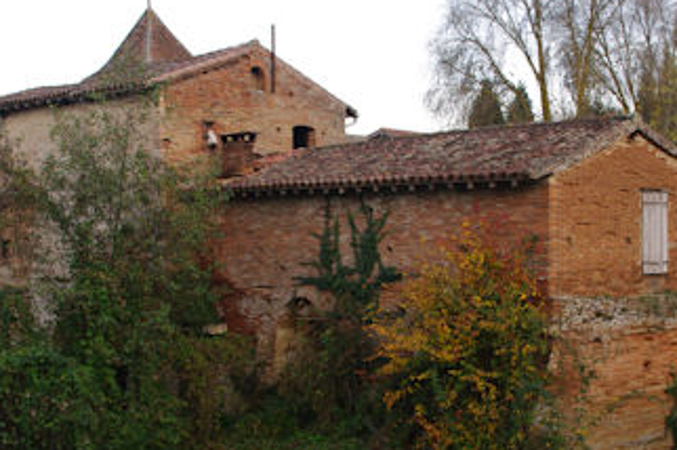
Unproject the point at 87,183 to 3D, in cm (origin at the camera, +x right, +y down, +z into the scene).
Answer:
(-400, -64, 1407)

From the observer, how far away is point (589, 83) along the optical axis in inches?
1021

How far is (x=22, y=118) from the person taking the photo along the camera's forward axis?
707 inches

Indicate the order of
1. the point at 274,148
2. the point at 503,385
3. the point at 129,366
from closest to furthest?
the point at 503,385 → the point at 129,366 → the point at 274,148

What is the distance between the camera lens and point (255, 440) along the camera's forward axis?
13.7 metres

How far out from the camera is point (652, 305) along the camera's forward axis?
43.4 feet

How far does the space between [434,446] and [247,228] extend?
20.2 ft

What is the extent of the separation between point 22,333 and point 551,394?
8.19m

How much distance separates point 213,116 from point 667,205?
358 inches

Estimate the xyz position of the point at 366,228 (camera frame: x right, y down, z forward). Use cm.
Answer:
(46, 6, 1383)

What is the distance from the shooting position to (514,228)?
39.8 feet

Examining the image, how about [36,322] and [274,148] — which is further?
[274,148]

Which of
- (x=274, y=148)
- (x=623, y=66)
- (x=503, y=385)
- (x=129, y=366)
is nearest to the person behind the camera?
(x=503, y=385)

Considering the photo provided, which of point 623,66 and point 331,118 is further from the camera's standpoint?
point 623,66

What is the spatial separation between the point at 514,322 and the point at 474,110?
56.4ft

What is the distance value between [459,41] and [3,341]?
60.1 ft

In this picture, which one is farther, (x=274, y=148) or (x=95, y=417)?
(x=274, y=148)

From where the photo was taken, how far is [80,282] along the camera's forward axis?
13.4 metres

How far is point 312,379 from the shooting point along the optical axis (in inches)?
536

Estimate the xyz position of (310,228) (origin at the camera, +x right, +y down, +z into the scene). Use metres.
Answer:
(-0.47, 0.06, 14.69)

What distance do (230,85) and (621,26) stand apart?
1356 cm

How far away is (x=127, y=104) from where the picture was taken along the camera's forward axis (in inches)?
651

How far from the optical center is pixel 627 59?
85.4 ft
